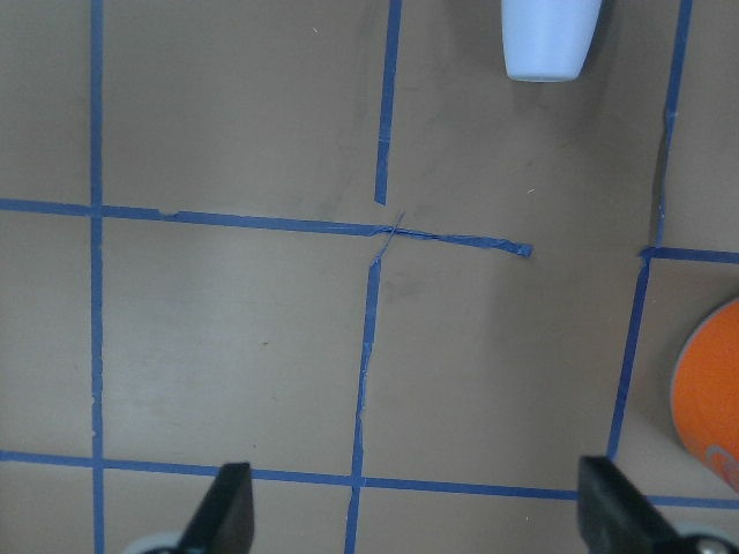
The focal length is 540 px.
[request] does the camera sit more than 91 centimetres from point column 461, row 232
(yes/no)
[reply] No
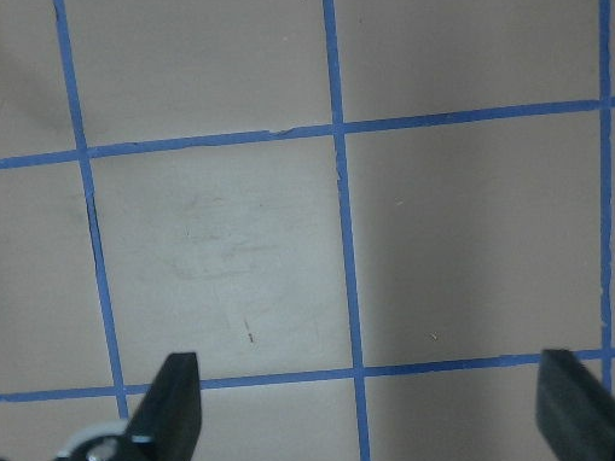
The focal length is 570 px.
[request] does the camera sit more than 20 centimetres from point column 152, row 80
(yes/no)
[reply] Yes
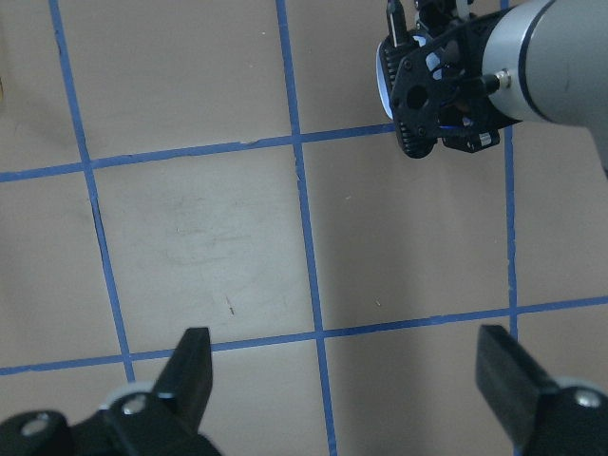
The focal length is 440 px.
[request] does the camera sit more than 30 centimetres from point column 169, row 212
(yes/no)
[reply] Yes
